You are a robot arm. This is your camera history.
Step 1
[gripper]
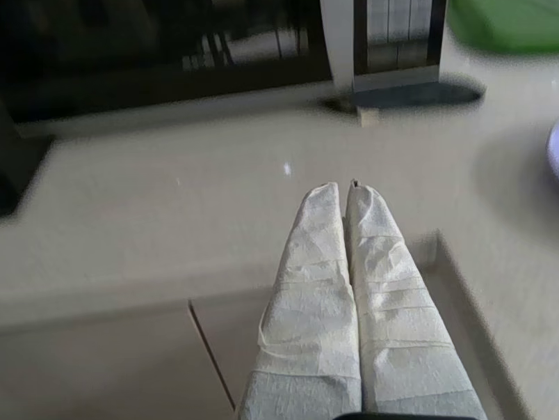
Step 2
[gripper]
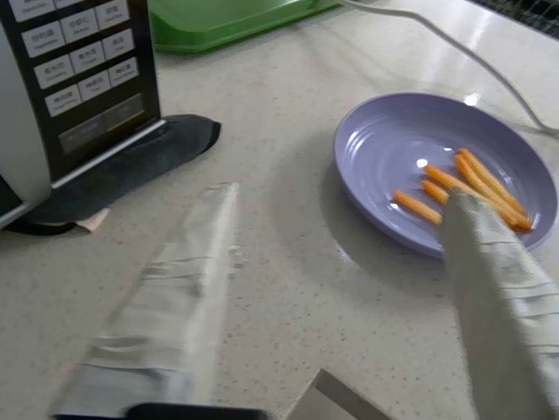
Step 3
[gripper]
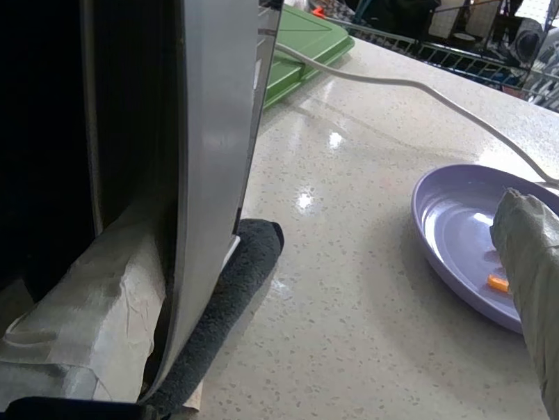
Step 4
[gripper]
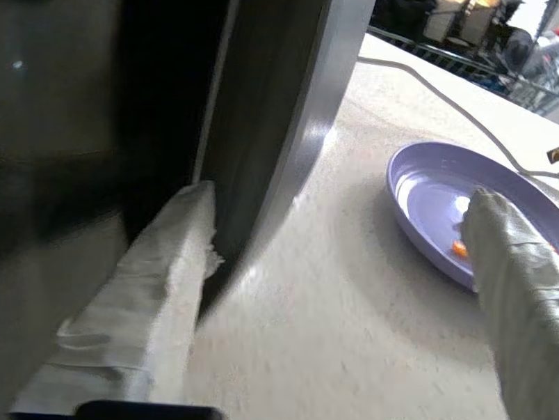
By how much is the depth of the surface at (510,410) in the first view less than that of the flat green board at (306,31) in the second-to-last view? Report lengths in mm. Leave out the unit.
326

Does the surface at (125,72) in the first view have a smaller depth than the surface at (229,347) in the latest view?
no

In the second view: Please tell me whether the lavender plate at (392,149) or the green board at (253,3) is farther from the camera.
green board

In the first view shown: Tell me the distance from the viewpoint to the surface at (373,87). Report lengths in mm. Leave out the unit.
511

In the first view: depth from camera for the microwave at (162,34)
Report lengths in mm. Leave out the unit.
463

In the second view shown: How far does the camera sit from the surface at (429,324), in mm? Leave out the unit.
311

